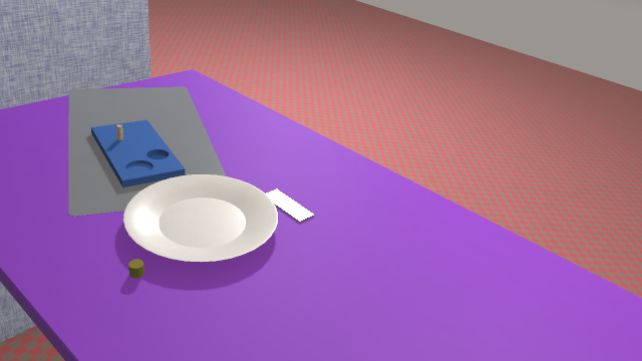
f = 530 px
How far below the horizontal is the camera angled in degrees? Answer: 31 degrees
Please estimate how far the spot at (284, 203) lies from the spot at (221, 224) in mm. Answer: 120 mm
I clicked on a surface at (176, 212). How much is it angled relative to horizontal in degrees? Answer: 0 degrees
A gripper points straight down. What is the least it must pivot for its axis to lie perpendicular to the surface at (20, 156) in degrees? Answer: 0 degrees
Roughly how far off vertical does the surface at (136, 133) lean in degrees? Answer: 90 degrees
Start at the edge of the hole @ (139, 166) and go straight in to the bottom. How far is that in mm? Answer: 6 mm
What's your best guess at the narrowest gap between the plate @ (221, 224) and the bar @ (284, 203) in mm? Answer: 19 mm
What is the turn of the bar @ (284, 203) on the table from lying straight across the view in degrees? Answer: 45 degrees
